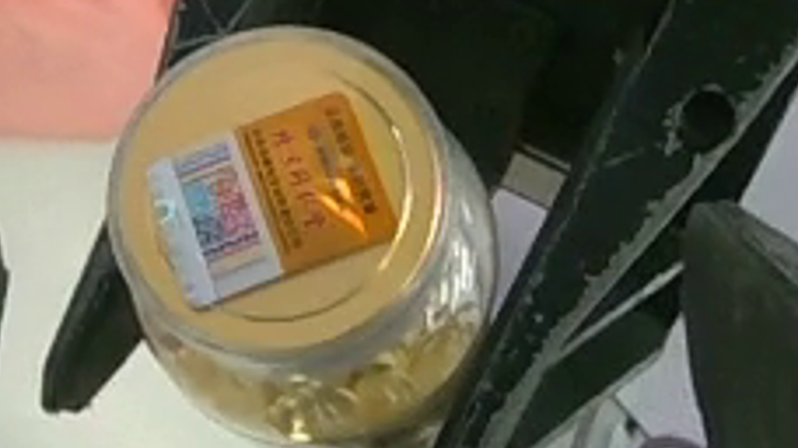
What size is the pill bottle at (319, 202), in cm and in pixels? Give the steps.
Real size ≈ 4.9 cm
Edges: (214, 413), (390, 63)
Size in pixels = √((390 − 214)² + (413 − 63)²) = 392 px
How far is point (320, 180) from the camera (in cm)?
15.4
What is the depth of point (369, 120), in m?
0.156
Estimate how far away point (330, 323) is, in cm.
14.9
